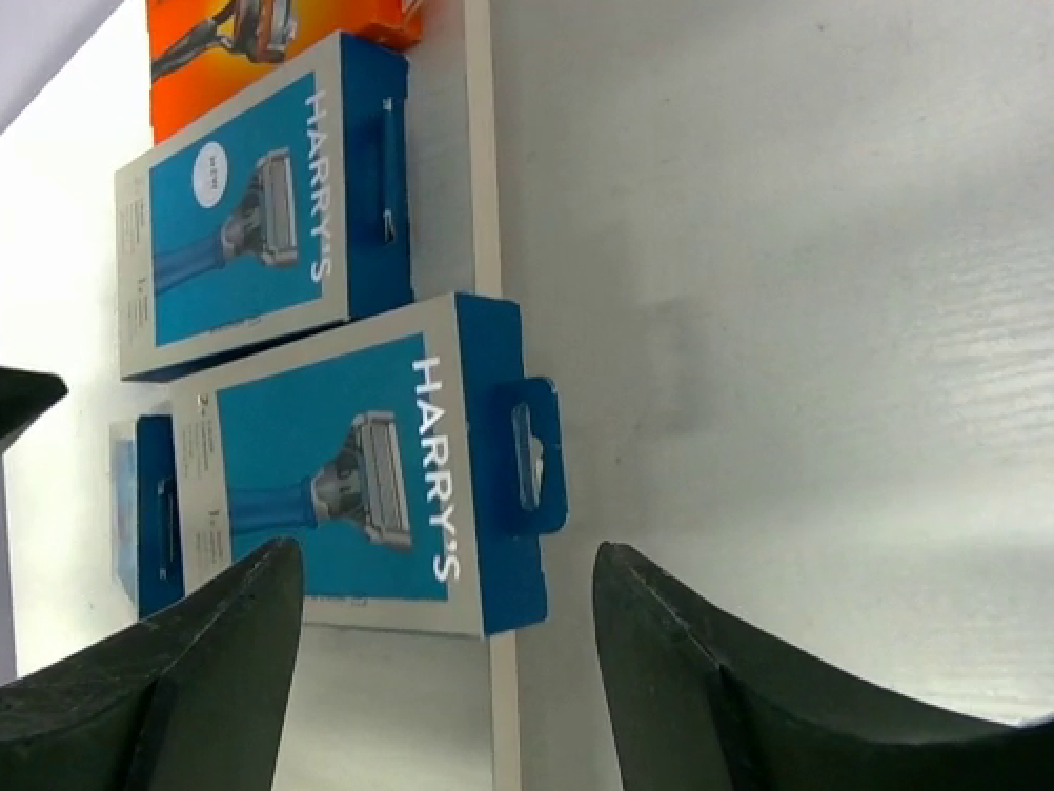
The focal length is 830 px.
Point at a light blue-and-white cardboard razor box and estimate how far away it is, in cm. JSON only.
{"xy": [390, 442], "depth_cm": 28.3}
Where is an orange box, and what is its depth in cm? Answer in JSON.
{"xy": [234, 3], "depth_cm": 36.3}
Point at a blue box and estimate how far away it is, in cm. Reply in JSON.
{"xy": [264, 224], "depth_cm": 33.6}
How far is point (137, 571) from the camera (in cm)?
42.0
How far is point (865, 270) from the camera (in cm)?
26.8
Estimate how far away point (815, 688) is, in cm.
7.8
